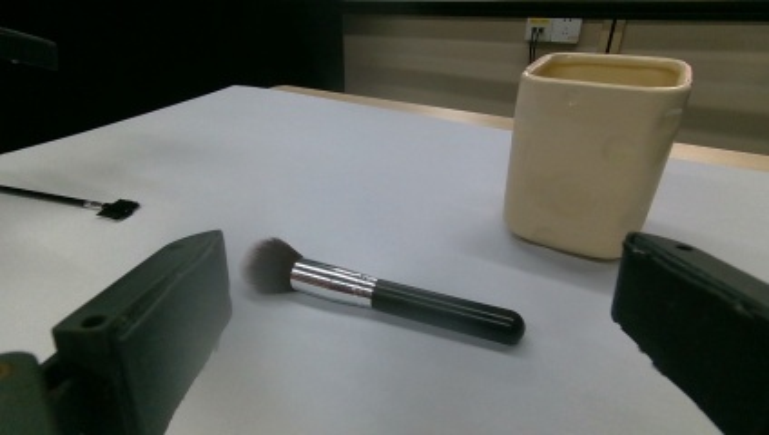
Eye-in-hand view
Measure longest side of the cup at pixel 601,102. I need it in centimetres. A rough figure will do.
about 13 cm
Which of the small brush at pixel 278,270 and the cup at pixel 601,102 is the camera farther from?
the small brush
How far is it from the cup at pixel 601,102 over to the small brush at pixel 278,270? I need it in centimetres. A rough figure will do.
about 20 cm
